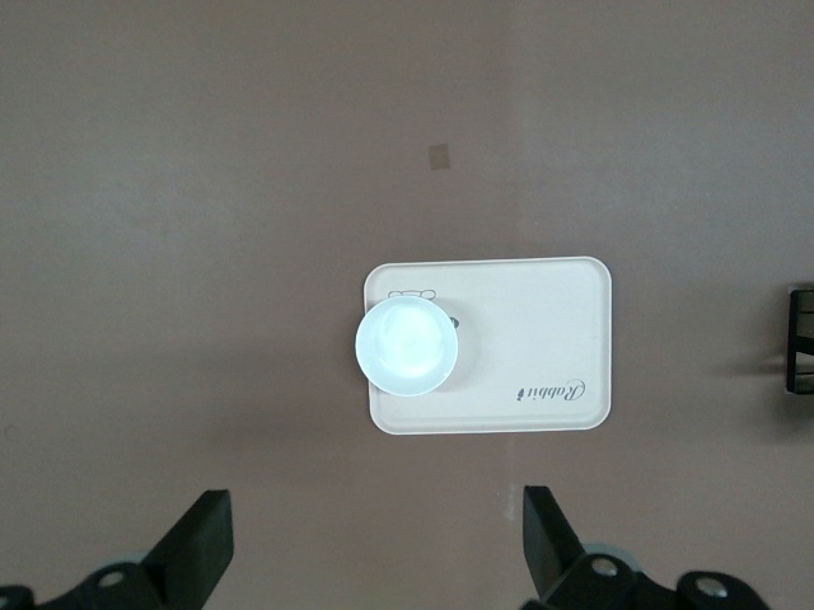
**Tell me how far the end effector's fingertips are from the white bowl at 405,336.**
44.7 centimetres in a straight line.

